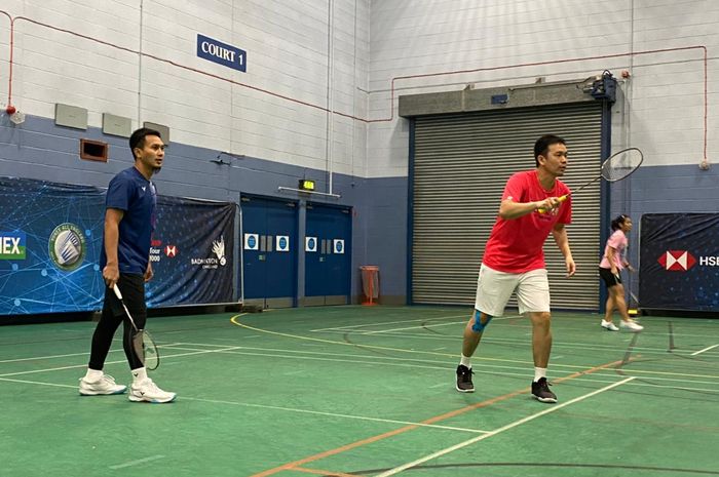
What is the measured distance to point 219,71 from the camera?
1942 centimetres

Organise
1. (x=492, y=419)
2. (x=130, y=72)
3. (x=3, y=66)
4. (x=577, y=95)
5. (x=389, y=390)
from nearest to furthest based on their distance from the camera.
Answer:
(x=492, y=419)
(x=389, y=390)
(x=3, y=66)
(x=130, y=72)
(x=577, y=95)

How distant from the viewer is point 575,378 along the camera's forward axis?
8188 millimetres

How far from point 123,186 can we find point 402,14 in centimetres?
1960

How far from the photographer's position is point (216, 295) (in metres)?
19.0

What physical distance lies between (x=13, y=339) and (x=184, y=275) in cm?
638

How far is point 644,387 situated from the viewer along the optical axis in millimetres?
7574

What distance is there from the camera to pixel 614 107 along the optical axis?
69.9 feet

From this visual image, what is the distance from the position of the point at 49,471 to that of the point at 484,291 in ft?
12.6

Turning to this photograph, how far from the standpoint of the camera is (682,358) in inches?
402

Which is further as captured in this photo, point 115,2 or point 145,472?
point 115,2

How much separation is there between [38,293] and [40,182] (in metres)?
2.00

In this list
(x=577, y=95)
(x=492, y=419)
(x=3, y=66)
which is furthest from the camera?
(x=577, y=95)

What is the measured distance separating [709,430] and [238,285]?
50.9 feet

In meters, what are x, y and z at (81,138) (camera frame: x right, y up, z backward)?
(-5.41, 1.94, -15.98)

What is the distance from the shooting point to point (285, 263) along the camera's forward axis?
21906mm

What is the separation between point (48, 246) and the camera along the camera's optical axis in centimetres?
1486

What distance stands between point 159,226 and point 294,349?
7.69 m

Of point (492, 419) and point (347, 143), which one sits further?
point (347, 143)

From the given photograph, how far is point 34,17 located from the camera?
15078mm

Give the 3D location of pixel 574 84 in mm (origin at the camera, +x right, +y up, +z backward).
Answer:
(5601, 4010, -21344)

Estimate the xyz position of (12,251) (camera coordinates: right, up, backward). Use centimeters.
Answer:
(-598, -23, -1414)
